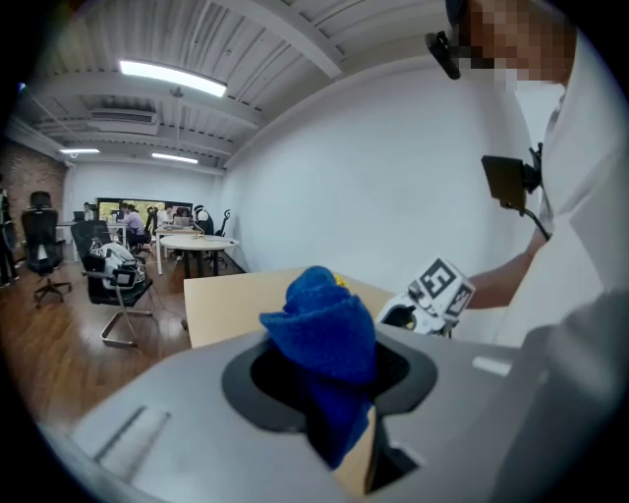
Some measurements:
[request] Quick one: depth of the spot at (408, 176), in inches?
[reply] 30.6 inches
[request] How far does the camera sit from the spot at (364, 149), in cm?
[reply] 95.9 centimeters
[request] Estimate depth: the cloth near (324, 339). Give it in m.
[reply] 0.066 meters
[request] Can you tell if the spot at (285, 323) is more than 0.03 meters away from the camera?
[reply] yes
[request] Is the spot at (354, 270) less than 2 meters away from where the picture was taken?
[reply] yes
